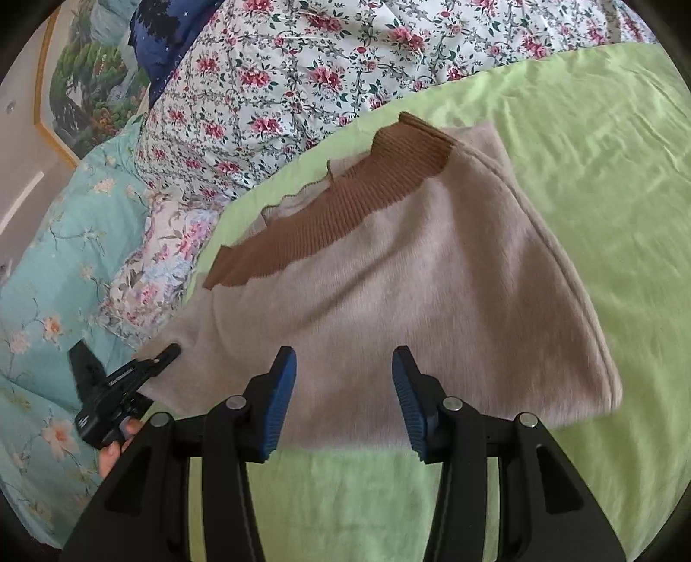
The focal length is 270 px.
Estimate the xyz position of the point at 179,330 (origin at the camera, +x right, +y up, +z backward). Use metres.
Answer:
(-0.212, -0.059, -0.296)

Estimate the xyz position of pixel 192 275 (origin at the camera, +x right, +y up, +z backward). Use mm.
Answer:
(-346, 22, -544)

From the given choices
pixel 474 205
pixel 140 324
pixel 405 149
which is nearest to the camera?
pixel 474 205

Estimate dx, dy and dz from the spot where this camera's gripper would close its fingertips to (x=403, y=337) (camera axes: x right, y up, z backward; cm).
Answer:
(3.6, 0.4, -3.0)

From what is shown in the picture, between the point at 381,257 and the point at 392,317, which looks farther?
the point at 381,257

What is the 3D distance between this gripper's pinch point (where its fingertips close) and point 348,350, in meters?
0.05

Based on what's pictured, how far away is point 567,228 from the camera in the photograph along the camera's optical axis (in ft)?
0.41

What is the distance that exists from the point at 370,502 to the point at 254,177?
573 mm

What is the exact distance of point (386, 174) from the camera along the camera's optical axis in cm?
22.5

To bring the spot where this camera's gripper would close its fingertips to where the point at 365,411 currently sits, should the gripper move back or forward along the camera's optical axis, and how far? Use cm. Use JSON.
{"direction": "forward", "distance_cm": 2.2}

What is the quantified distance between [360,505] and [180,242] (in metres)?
0.61

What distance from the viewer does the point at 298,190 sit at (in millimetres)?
373

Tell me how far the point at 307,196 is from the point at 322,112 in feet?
0.55

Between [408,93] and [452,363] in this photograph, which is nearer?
[452,363]

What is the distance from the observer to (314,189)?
332 millimetres

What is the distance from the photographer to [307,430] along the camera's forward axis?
16.5 cm

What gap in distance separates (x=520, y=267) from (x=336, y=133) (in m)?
0.37

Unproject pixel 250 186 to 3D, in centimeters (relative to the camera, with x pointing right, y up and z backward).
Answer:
(-20.1, 21.5, -53.1)

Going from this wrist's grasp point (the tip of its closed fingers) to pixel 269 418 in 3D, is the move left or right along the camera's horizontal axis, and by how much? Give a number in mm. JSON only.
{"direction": "left", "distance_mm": 25}

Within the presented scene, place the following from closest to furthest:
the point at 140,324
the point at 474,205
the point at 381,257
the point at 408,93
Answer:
the point at 474,205 < the point at 381,257 < the point at 408,93 < the point at 140,324

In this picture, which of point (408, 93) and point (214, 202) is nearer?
point (408, 93)

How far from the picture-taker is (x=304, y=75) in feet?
1.05

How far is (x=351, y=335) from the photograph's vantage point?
0.18 metres

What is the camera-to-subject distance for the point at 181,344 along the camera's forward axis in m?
0.28

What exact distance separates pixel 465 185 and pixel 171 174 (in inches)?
26.46

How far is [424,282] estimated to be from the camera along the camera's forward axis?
16.7cm

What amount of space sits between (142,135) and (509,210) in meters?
0.81
